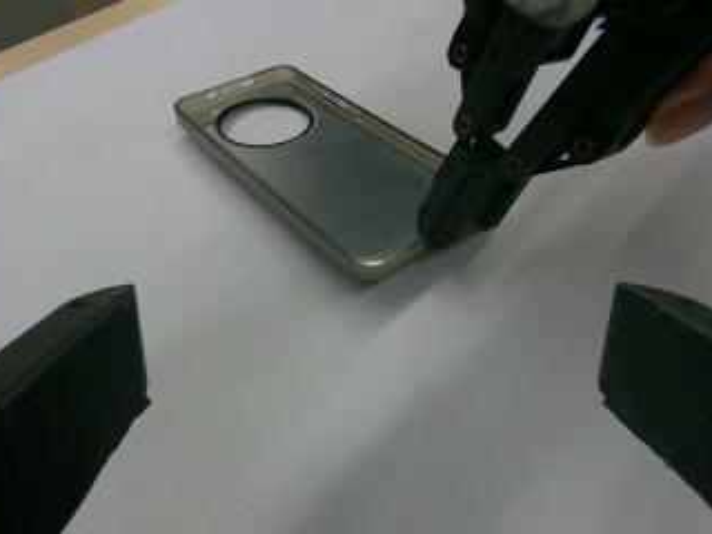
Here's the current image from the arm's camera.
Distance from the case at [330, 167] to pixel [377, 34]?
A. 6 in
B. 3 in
A
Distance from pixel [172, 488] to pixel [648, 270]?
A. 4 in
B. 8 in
B
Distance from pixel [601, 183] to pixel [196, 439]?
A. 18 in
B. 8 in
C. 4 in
B
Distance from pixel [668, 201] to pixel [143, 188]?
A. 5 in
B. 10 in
B
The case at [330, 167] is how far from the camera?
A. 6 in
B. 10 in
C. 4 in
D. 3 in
B
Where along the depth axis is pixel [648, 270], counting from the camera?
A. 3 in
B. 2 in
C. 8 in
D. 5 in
C
